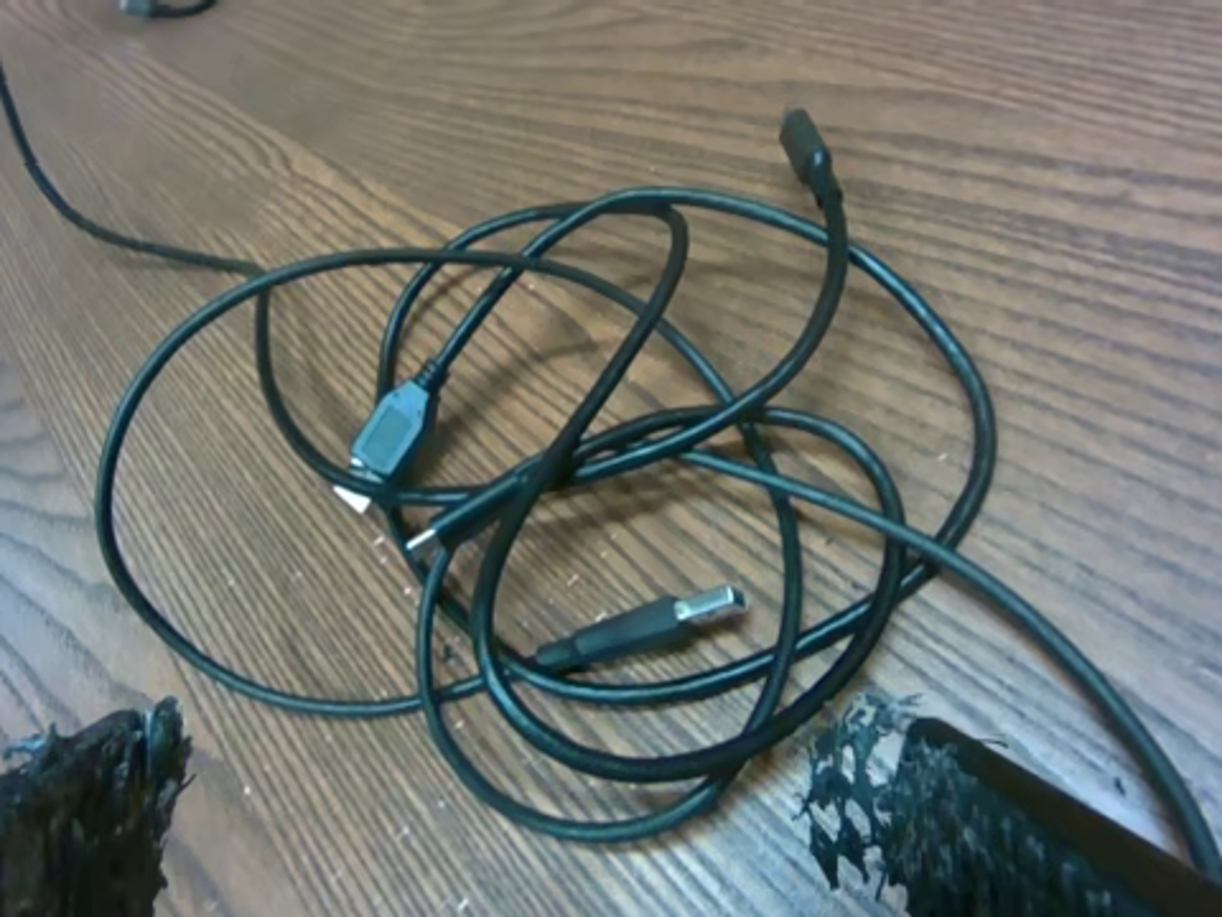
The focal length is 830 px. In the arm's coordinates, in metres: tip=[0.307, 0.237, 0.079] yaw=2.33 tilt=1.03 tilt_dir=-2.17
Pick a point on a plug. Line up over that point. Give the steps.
Plug: pixel (655, 625)
Going straight down, the gripper lands at: (688, 854)
Gap right in the image ≈ -0.003 m
Gap up in the image ≈ 0.047 m
Image right, in the arm's axes = (cos(yaw), sin(yaw)) = (cos(2.33), sin(2.33)) = (-0.688, 0.725)
Image up, in the arm's axes = (-sin(yaw), cos(yaw)) = (-0.725, -0.688)
Move = gap right × image right + gap up × image up = -0.003 × (-0.688, 0.725) + 0.047 × (-0.725, -0.688) = (-0.032, -0.035) m
New position = tip + move = (0.307, 0.237) + (-0.032, -0.035) = (0.275, 0.202) m
Length of the move = √((-0.032)² + (-0.035)²) = 0.047 m
Already lined up (within 0.02 m)? 0.047 ≥ 0.02, so no
